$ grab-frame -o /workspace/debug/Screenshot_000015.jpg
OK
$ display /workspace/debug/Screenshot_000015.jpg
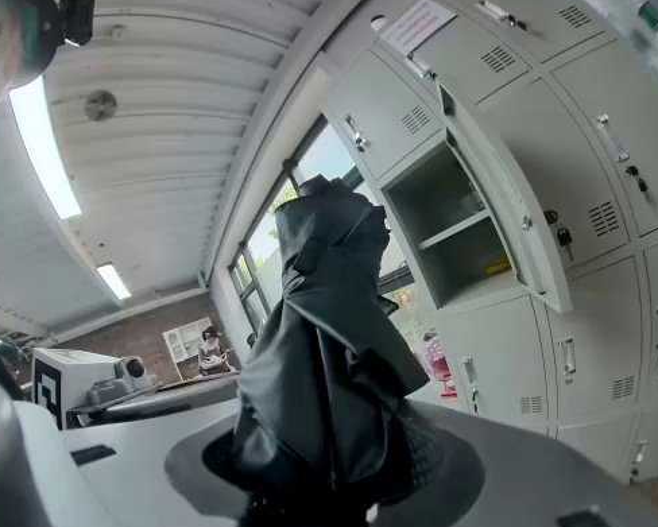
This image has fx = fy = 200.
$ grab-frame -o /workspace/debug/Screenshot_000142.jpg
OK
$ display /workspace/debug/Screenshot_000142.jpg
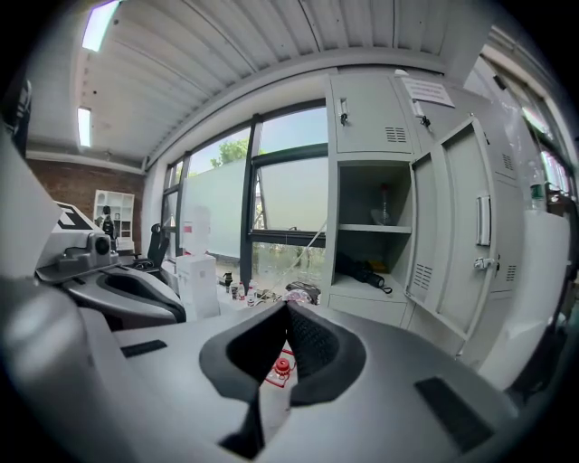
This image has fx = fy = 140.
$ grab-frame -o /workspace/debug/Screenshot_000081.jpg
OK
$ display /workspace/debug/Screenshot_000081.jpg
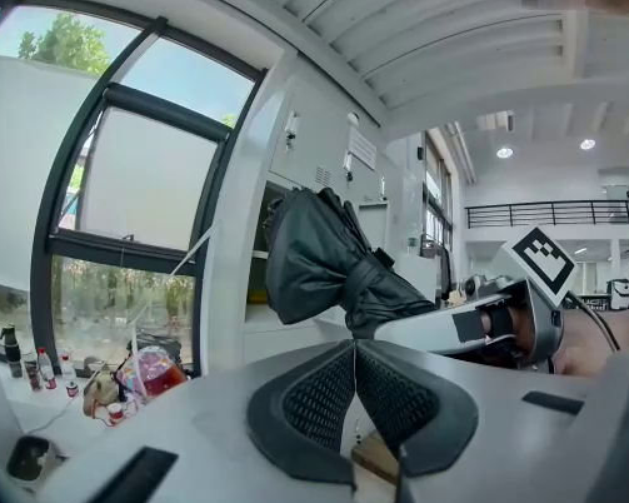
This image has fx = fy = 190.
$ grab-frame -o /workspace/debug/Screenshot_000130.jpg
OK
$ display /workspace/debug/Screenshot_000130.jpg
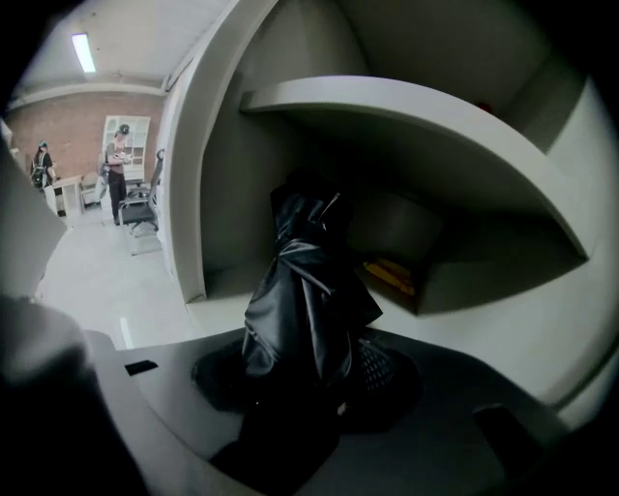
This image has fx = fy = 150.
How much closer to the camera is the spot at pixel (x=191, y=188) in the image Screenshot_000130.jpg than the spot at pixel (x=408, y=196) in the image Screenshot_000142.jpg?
1.0 ft
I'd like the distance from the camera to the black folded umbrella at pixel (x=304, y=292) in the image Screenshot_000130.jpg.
0.3 ft
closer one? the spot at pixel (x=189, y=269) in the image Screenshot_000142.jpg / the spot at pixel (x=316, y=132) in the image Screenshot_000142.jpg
The spot at pixel (x=189, y=269) in the image Screenshot_000142.jpg
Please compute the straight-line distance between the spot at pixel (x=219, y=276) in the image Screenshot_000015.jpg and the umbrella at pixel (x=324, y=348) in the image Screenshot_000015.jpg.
13.2 ft
